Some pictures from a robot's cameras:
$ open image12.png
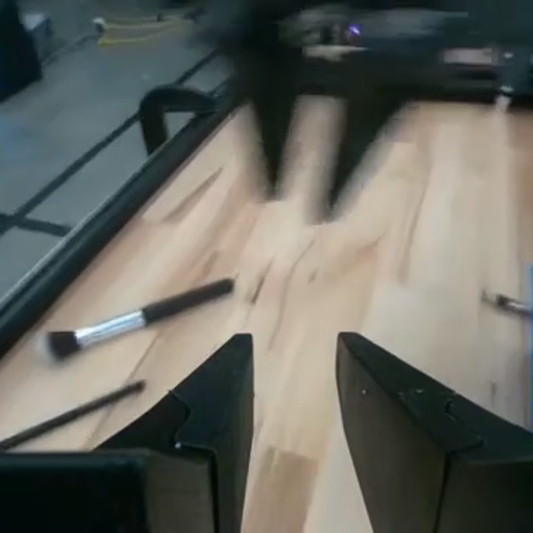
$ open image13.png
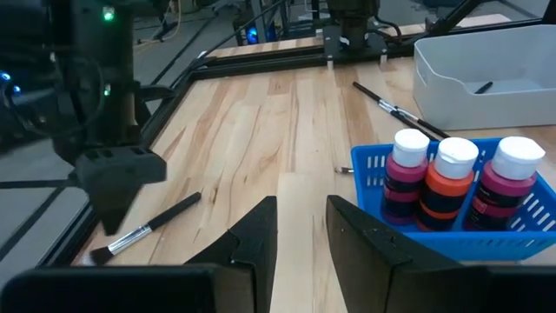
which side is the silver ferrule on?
left

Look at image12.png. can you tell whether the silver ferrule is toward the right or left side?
left

